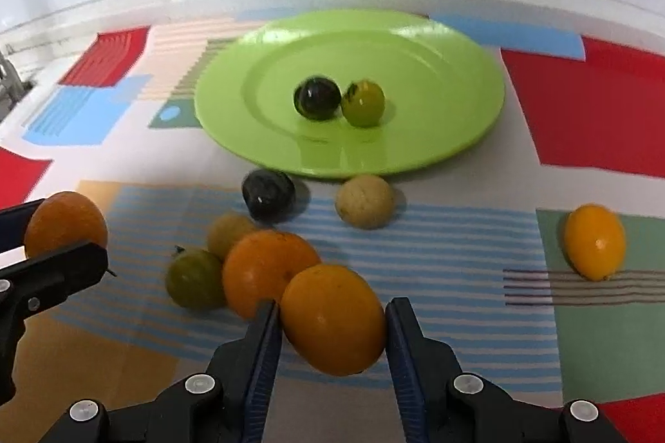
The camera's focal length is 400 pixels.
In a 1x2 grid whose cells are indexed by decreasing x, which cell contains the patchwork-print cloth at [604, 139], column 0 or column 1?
column 0
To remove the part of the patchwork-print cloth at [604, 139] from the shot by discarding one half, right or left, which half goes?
right
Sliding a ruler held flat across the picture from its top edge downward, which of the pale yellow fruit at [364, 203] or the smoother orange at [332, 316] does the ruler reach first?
the pale yellow fruit
